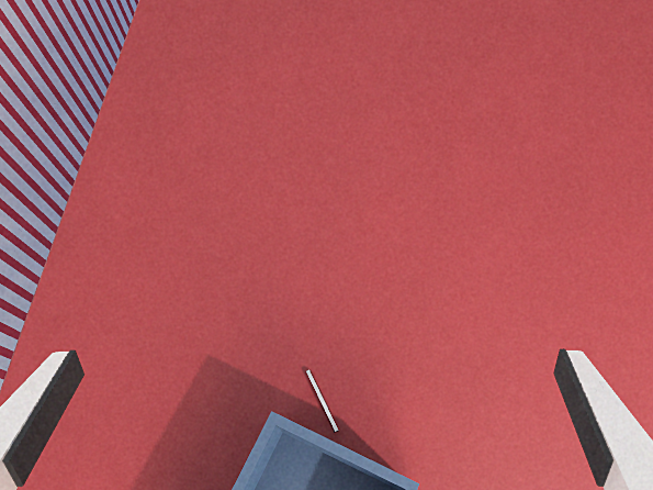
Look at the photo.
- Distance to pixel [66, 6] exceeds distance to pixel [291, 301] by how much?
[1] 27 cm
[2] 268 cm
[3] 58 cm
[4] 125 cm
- 3
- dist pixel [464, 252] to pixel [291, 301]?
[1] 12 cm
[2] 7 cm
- 1
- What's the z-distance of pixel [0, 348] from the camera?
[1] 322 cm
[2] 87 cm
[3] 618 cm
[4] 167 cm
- 2
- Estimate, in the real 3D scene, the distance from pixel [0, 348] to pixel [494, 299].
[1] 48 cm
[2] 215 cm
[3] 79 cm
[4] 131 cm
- 3
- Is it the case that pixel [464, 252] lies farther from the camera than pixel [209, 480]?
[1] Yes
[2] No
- 1
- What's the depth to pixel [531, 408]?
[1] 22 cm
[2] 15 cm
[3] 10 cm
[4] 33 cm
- 4
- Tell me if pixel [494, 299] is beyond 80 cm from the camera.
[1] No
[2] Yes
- 1
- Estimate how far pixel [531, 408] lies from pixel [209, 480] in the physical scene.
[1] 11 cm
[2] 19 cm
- 2
